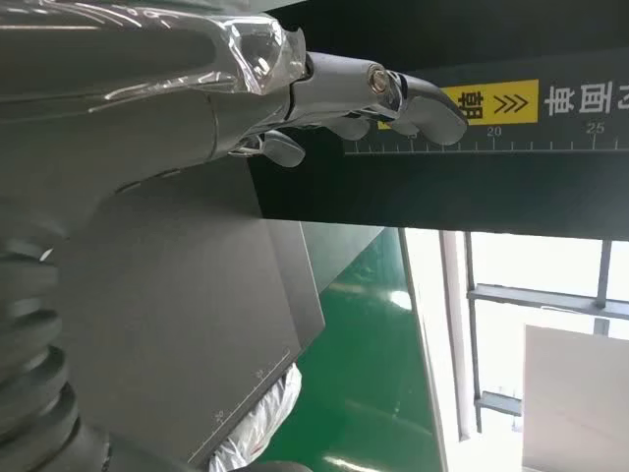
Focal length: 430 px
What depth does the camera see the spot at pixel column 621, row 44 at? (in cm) 17.9
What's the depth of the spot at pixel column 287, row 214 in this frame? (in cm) 34.5
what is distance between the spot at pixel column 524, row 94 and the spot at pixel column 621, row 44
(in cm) 4.6
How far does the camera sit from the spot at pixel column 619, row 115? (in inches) 7.5
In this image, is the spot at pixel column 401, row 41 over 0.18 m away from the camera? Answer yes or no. yes
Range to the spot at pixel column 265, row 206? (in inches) 14.0
